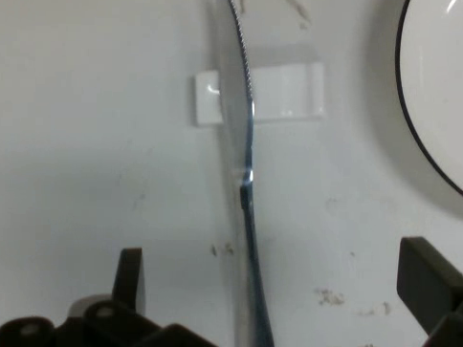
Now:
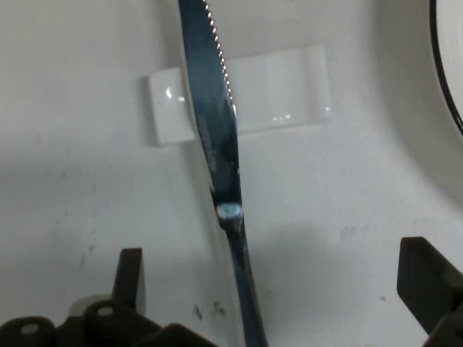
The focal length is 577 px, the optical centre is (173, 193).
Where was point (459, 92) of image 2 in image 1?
[416, 103]
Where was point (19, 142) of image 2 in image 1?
[99, 117]
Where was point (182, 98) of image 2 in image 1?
[217, 92]
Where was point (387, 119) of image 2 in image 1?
[368, 121]
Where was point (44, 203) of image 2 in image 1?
[111, 162]
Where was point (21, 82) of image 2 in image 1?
[105, 74]
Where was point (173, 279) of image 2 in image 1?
[198, 226]
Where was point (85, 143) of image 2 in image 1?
[145, 121]
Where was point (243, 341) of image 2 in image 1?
[244, 277]
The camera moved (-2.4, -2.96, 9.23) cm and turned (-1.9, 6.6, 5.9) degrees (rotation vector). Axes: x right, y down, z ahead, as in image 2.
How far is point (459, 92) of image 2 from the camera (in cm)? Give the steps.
In image 1: (416, 103)
Lens distortion: small
Without the rotation = (416, 103) rotated by (1.9, -6.6, -5.9) degrees = (331, 67)
Disparity in x = 331 - 459 = -128 px
Pixels from centre = 331 - 173 = 158 px
Depth = (focal length · move right - pixels from centre · move ahead) / disparity = (577 · (-2.4) - 158 · 9.23) / (-128) = (-1384.8 - 1458.34) / (-128) = -2843.14 / (-128) = 22.2 cm
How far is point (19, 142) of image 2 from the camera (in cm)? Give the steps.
In image 1: (99, 117)
Lens distortion: small
Without the rotation = (99, 117) rotated by (1.9, -6.6, -5.9) degrees = (21, 107)
Disparity in y = 107 - 142 = -35 px
Pixels from centre = 107 - 193 = -86 px
Depth = (focal length · move down - pixels from centre · move ahead) / disparity = (577 · (-2.96) - (-86) · 9.23) / (-35) = (-1707.92 - (-793.78)) / (-35) = -914.14 / (-35) = 26.1 cm
